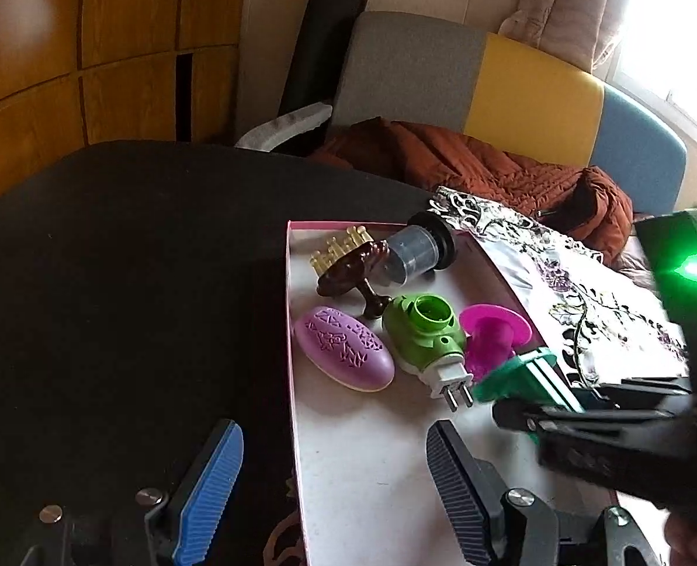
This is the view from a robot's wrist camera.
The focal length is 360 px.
Of point (579, 101) and point (90, 128), the more distant from the viewpoint is point (579, 101).
The range from the camera to point (367, 559) is 139 mm.
The camera sees point (394, 270) at a depth of 292 mm.
